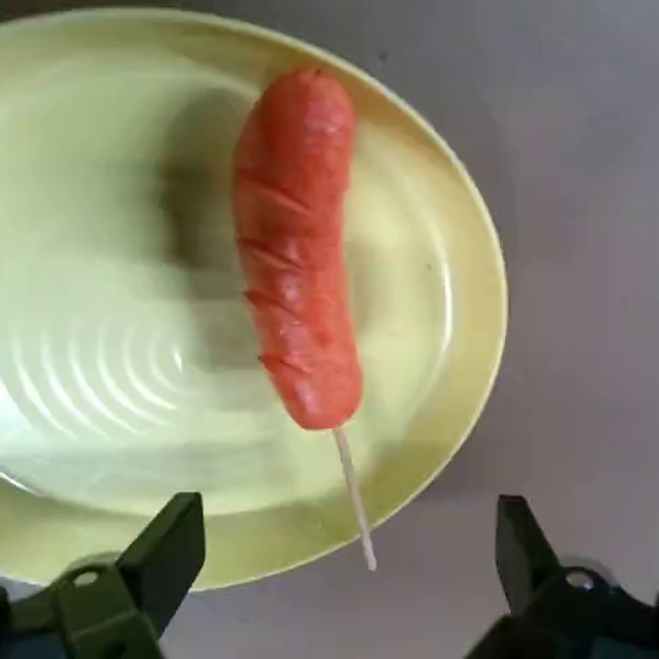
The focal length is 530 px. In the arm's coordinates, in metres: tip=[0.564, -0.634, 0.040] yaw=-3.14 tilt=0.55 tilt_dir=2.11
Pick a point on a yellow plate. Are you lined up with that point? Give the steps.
Yellow plate: pixel (22, 542)
Going straight down, the gripper lands at: (335, 452)
Gap right in the image ≈ -0.102 m
Gap up in the image ≈ -0.020 m
Image right, in the arm's axes = (cos(yaw), sin(yaw)) = (cos(-3.14), sin(-3.14)) = (-1.000, -0.002)
Image up, in the arm's axes = (-sin(yaw), cos(yaw)) = (0.002, -1.000)
Move = gap right · image right + gap up · image up = -0.102 · (-1.000, -0.002) + (-0.020) · (0.002, -1.000) = (0.102, 0.020) m
Target = tip + move = (0.564, -0.634) + (0.102, 0.020) = (0.666, -0.614) m
Distance to move = √(0.102² + 0.020²) = 0.104 m
Lined up (within 0.02 m)? 0.104 ≥ 0.02, so no
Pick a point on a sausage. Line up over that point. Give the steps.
Sausage: pixel (299, 247)
Going straight down, the gripper lands at: (335, 452)
Gap right in the image ≈ -0.006 m
Gap up in the image ≈ 0.078 m
Image right, in the arm's axes = (cos(yaw), sin(yaw)) = (cos(-3.14), sin(-3.14)) = (-1.000, -0.002)
Image up, in the arm's axes = (-sin(yaw), cos(yaw)) = (0.002, -1.000)
Move = gap right · image right + gap up · image up = -0.006 · (-1.000, -0.002) + 0.078 · (0.002, -1.000) = (0.006, -0.078) m
Target = tip + move = (0.564, -0.634) + (0.006, -0.078) = (0.570, -0.712) m
Distance to move = √(0.006² + (-0.078)²) = 0.078 m
Already lined up (within 0.02 m)? 0.078 ≥ 0.02, so no
